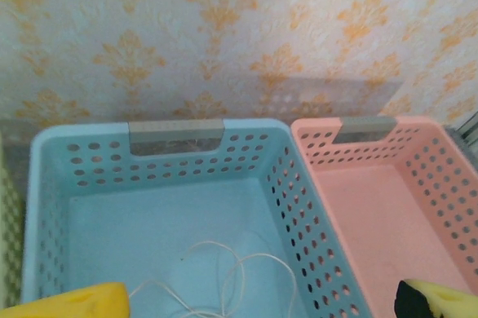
If one sentence says the pink basket at (414, 214) is not left of centre and another says the pink basket at (414, 214) is not right of centre, which sentence is wrong, the second or the first?
1. the second
2. the first
Answer: 1
Suppose the left side of the image were blacked out. Would the part of the pale yellow basket at (11, 202) be hidden?
1. yes
2. no
Answer: 1
